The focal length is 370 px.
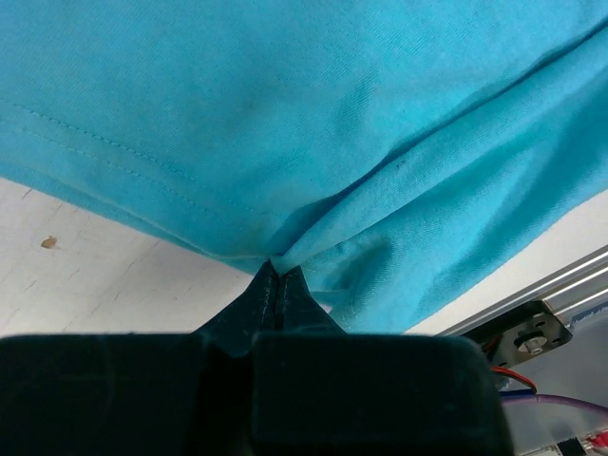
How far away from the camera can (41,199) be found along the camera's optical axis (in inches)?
4.66

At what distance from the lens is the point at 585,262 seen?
0.678 ft

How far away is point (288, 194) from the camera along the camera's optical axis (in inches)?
5.10

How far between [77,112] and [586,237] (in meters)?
0.224

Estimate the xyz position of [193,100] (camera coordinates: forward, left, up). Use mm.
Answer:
(104, 29, 37)

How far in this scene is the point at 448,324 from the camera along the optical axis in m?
0.228

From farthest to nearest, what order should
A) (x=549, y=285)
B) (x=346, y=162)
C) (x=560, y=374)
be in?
(x=560, y=374) → (x=549, y=285) → (x=346, y=162)

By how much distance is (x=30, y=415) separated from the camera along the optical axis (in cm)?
3.0

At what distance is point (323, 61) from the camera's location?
0.327ft

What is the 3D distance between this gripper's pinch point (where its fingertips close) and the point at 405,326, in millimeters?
69

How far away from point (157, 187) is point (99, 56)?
4.2 cm

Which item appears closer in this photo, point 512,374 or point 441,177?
point 441,177

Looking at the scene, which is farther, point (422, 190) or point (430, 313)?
point (430, 313)

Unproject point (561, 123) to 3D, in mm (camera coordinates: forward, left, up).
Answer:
(129, -92, 38)

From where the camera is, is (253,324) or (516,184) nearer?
(253,324)

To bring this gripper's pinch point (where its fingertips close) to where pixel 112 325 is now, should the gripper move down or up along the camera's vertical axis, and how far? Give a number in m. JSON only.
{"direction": "down", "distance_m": 0.027}

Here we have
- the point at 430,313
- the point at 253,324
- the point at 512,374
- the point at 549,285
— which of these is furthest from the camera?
the point at 512,374

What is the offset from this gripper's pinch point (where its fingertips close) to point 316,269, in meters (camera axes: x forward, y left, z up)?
(0.007, -0.014, 0.001)

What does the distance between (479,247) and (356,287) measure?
0.054m

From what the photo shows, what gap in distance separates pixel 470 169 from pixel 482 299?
4.29 inches

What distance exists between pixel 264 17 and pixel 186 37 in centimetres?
2.0

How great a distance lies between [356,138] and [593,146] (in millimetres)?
86

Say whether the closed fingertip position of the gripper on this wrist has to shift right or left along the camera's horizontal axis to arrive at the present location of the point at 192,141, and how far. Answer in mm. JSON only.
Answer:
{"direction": "left", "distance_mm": 26}

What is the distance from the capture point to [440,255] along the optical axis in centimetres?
15.0

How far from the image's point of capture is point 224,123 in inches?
4.31

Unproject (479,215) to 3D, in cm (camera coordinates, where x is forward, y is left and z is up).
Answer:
(14.3, -7.0, 0.6)

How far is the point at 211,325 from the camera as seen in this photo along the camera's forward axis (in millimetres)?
87
